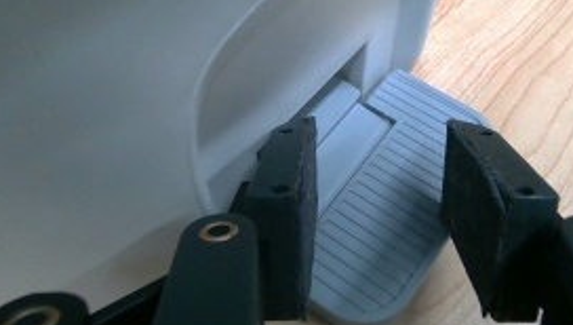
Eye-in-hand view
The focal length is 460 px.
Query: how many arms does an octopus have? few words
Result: Eight arms
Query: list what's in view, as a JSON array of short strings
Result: ["white curved container body", "grey ribbed pedal", "black gripper fingers", "wood-grain surface"]
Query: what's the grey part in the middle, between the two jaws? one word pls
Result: Pedal
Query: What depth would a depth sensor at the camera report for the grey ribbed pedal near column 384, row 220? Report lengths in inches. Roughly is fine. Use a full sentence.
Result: The image puts the grey ribbed pedal near column 384, row 220 at a depth of 4in.
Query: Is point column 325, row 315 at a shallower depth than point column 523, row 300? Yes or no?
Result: No
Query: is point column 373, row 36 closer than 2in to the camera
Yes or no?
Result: No
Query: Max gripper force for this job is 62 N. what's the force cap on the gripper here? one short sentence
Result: The gripper force is capped at 62 N.
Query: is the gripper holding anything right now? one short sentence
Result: No, the jaws are open and nothing is gripped between them.
